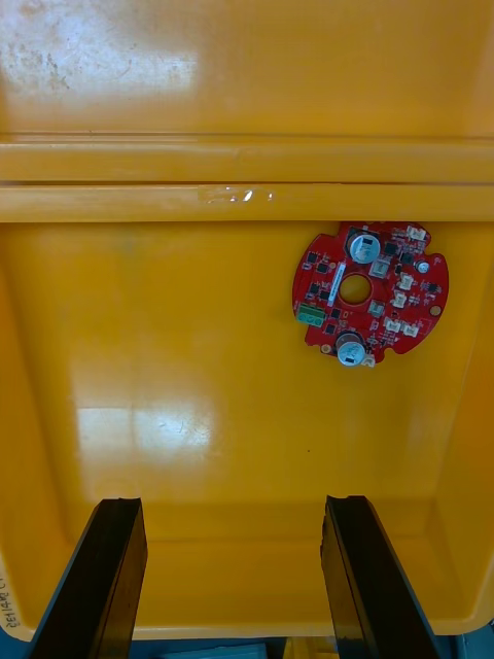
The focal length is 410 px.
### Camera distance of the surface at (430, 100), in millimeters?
214 mm

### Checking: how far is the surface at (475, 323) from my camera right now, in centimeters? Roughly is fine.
26 cm

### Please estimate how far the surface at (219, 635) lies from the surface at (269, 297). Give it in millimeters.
241 mm

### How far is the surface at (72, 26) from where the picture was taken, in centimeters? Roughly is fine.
20 cm

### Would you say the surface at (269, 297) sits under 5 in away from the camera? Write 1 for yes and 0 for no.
0

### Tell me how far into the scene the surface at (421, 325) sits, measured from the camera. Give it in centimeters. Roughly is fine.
25 cm

